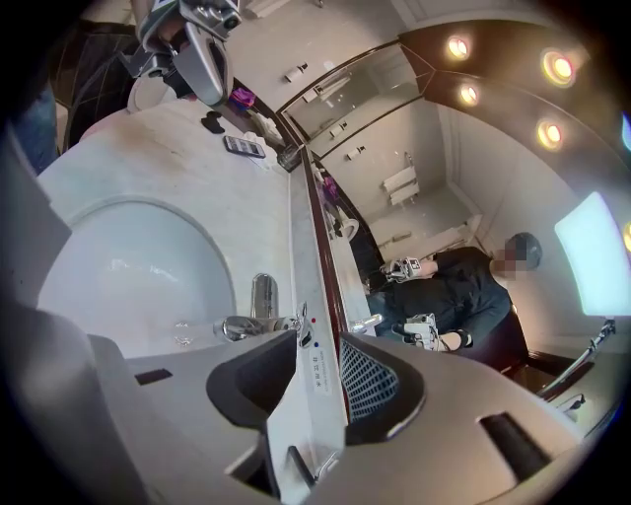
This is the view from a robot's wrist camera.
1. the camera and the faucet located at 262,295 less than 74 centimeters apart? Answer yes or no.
yes
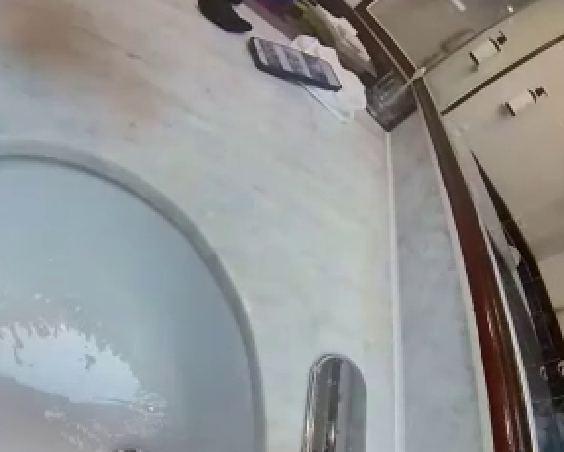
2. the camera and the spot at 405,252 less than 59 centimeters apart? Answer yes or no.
yes
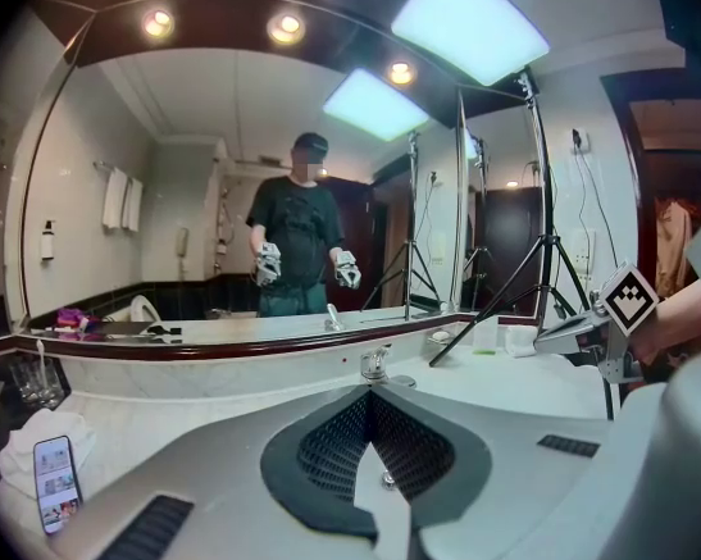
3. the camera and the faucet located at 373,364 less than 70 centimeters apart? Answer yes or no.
yes
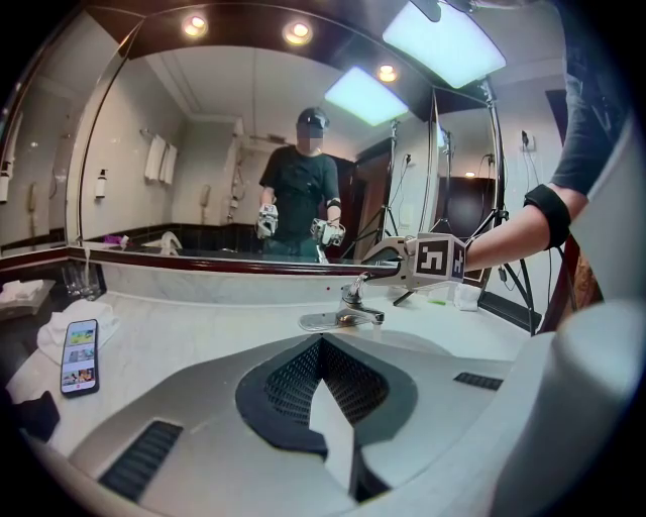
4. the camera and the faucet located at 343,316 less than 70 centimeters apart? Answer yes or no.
yes
